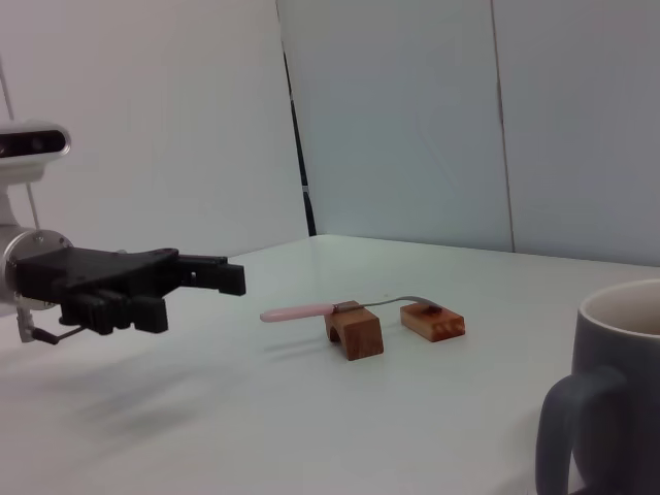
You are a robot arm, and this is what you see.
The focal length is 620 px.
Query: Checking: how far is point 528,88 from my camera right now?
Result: 69.1 cm
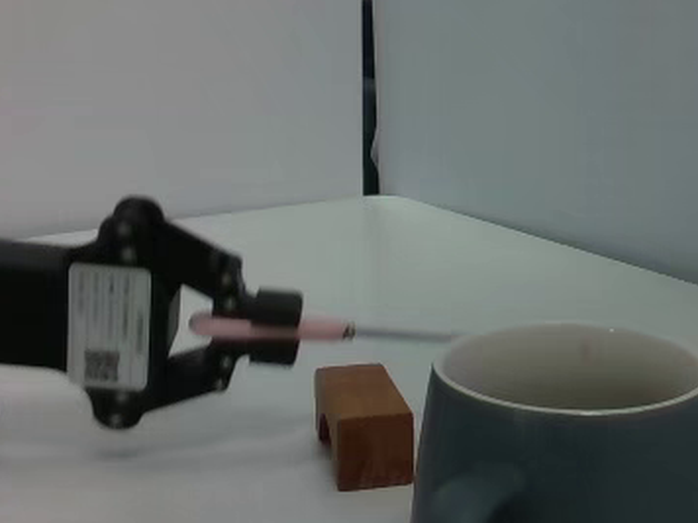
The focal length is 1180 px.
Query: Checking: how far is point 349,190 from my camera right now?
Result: 101.4 cm
